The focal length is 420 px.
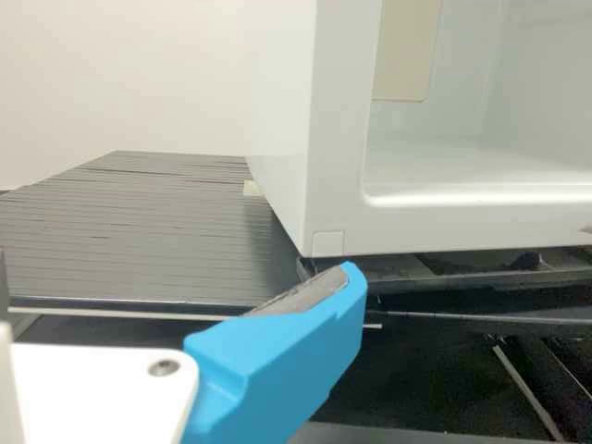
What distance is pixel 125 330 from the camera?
11.07 inches

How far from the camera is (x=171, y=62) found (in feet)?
2.72

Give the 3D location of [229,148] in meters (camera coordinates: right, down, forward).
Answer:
(-0.138, -0.153, 0.876)

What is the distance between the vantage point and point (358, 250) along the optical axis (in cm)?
24.5

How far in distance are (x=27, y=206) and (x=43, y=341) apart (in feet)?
0.74

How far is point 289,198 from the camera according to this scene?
0.27m

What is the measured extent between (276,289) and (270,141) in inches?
4.52

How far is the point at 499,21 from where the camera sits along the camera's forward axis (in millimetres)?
495

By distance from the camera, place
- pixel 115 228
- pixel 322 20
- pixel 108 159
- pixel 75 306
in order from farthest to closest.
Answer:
pixel 108 159, pixel 115 228, pixel 75 306, pixel 322 20

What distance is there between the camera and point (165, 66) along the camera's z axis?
2.726ft

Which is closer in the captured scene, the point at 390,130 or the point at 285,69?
the point at 285,69

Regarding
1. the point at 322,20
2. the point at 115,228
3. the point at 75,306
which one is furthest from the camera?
the point at 115,228

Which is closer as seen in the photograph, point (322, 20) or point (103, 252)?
point (322, 20)

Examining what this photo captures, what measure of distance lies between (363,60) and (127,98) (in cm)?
76.1

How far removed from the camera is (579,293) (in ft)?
0.99

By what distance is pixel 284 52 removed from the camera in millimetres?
264

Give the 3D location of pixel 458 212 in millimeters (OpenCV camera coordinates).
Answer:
(97, -5, 251)

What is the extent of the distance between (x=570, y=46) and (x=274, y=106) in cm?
30.3

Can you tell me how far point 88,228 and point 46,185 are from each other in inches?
7.51

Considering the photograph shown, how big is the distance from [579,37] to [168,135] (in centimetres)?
71.5

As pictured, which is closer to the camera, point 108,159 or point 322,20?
point 322,20

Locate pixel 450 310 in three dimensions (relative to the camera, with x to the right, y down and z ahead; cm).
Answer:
(10.2, 5.8, 27.5)

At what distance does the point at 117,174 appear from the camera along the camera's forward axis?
2.025ft
